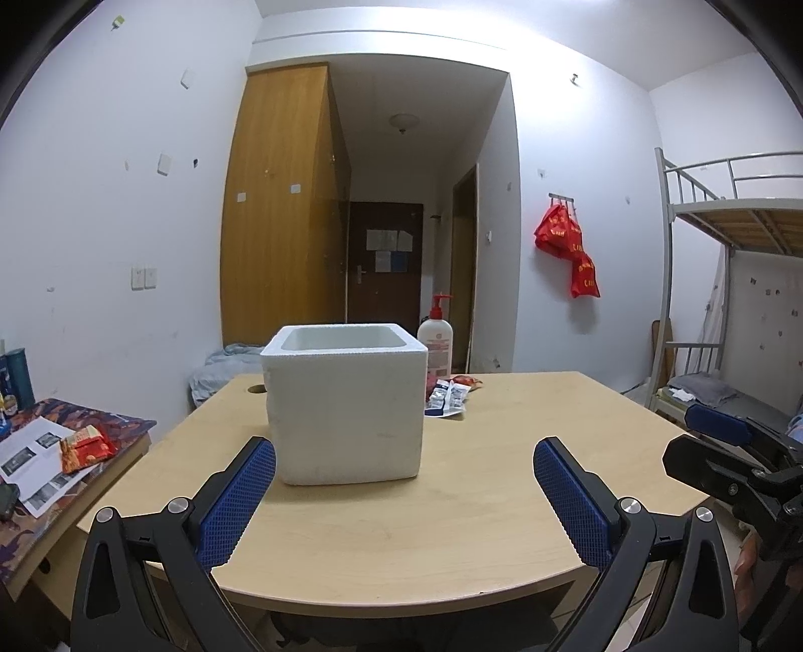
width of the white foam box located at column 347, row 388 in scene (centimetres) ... 16.7
